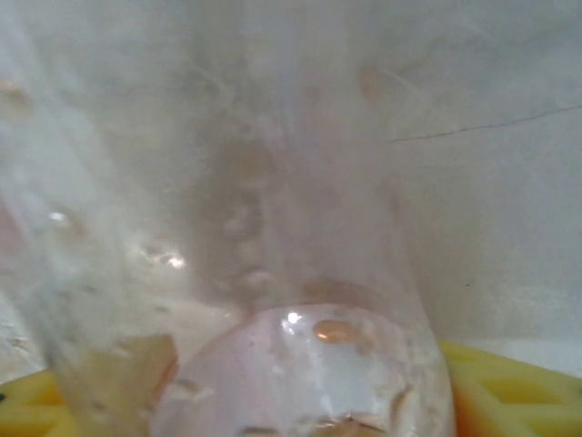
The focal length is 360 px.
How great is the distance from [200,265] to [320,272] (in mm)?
33

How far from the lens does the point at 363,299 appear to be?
0.095 meters

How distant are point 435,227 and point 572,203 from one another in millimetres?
29

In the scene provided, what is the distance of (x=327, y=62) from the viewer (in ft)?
0.237

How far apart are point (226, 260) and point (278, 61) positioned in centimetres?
5.1

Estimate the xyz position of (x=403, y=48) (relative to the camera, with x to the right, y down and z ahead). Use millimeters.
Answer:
(23, -34, 70)

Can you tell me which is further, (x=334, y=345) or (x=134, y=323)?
(x=134, y=323)

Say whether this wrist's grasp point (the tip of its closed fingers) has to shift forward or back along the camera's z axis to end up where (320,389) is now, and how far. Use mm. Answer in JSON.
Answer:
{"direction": "back", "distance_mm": 26}

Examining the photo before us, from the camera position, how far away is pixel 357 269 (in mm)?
91

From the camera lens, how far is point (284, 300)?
98 millimetres

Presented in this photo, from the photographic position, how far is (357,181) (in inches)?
3.22

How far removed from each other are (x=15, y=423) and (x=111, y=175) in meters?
0.054

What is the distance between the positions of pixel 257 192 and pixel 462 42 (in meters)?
0.052

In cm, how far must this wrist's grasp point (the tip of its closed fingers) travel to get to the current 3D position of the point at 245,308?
1.9

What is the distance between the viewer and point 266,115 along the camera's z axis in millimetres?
78

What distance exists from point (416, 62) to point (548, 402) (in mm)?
66

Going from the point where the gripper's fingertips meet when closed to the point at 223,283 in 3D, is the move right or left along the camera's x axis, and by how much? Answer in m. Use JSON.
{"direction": "left", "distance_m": 0.019}

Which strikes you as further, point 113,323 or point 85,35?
point 113,323

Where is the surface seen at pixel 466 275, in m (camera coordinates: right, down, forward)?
(0.045, 0.014, 0.088)

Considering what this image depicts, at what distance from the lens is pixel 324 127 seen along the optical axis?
0.255 ft

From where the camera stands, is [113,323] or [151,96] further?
[113,323]

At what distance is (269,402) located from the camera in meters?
0.067

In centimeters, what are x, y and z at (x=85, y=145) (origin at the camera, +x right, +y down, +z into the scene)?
(-4.9, -1.8, 8.7)

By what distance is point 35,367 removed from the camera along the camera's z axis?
0.125 meters

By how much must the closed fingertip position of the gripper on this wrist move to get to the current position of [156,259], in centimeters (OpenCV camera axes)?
(-3.7, -2.4, 0.6)
